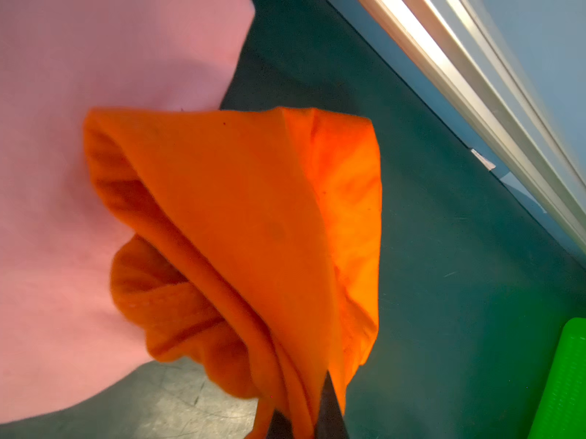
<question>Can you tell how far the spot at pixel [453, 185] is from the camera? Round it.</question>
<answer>Approximately 28 cm.</answer>
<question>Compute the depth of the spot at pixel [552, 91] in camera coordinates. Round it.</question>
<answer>Approximately 20 cm.</answer>
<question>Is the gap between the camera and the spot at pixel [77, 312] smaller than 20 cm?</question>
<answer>Yes.</answer>
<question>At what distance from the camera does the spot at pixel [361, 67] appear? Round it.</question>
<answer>Approximately 22 cm.</answer>
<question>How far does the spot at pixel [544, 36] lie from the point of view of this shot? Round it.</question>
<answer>Approximately 17 cm.</answer>
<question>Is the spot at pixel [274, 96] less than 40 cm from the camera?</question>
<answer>Yes.</answer>
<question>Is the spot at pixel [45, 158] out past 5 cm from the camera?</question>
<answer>Yes.</answer>
